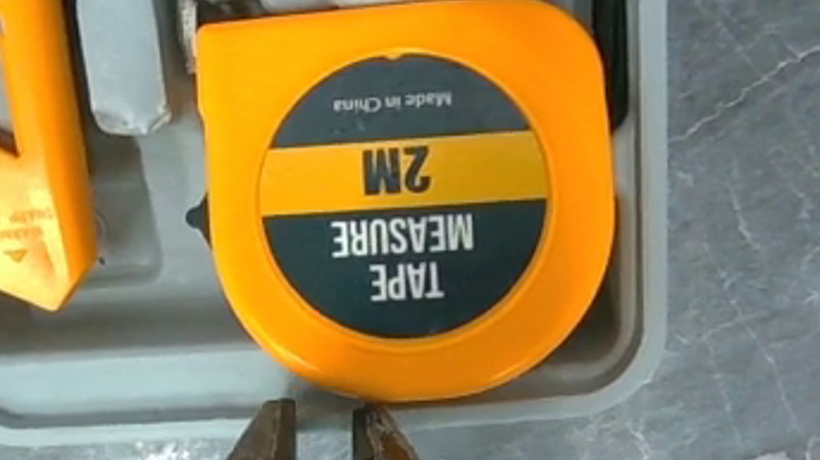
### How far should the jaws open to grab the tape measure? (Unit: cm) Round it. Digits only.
6

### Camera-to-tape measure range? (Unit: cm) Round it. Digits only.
13

